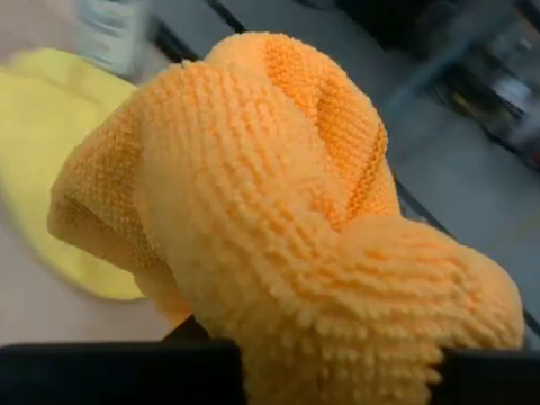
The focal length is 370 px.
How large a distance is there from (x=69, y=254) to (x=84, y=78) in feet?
0.589

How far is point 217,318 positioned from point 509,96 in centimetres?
277.0

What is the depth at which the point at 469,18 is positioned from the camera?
2042 mm

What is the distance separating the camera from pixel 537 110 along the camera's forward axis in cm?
239.1

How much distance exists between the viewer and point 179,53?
1.409 ft

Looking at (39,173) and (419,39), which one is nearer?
(39,173)

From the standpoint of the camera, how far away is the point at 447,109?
7.576 ft

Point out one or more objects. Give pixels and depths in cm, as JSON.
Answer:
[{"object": "orange towel", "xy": [221, 326], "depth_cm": 6.1}]

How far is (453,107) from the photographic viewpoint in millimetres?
2348

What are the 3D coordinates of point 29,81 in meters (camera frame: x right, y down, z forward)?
(-0.220, -0.111, 0.320)

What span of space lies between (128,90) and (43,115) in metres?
0.088

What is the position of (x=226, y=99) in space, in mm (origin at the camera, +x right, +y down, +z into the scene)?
(-9, -21, 74)

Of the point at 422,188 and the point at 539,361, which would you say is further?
the point at 422,188

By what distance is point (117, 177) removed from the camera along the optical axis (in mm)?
88

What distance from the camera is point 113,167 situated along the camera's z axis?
88mm

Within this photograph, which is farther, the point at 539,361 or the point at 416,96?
the point at 416,96

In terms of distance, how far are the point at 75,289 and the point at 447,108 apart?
8.070ft

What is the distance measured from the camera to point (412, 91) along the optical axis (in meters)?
2.144
